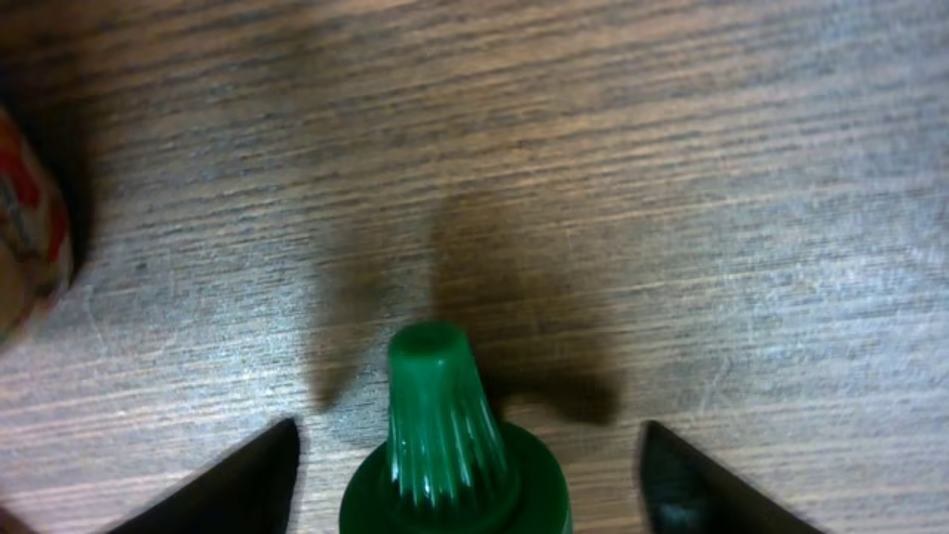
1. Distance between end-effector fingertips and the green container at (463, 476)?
0.6 inches
